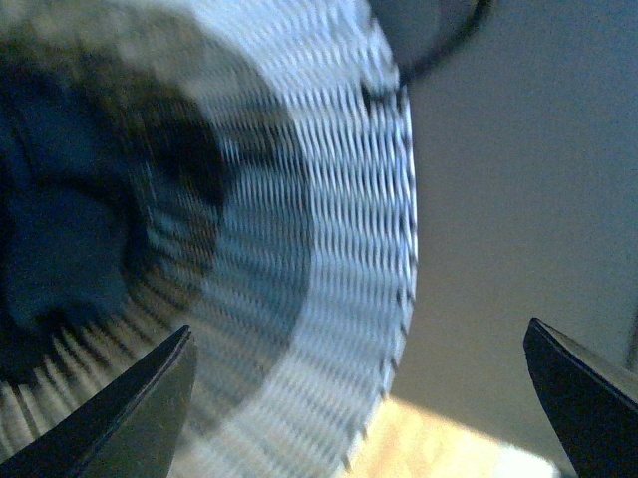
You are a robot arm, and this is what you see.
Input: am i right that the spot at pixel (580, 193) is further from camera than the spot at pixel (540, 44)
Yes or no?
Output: yes
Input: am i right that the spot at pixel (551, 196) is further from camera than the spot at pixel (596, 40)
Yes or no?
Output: yes
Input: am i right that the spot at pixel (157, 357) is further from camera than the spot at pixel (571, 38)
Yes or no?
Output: no
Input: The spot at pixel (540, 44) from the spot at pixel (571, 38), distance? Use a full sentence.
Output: Between the spot at pixel (540, 44) and the spot at pixel (571, 38), the distance is 1.5 centimetres.
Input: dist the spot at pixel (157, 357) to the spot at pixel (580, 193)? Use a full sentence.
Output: The spot at pixel (157, 357) and the spot at pixel (580, 193) are 27.0 centimetres apart.
